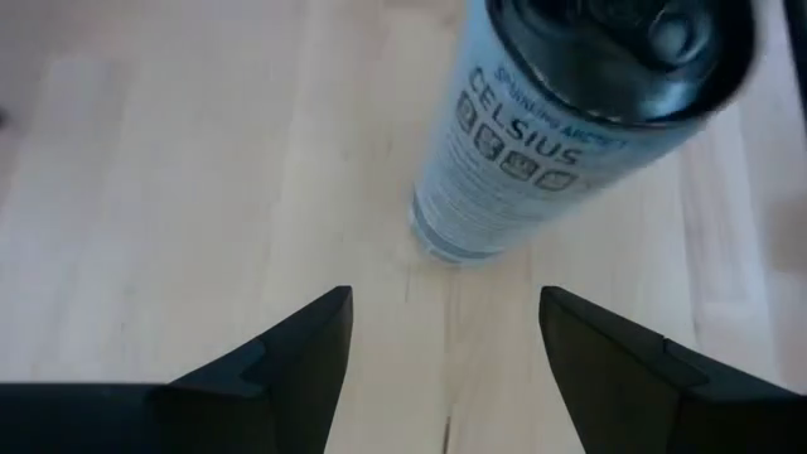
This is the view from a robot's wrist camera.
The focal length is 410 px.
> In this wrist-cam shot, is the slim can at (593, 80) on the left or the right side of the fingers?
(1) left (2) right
2
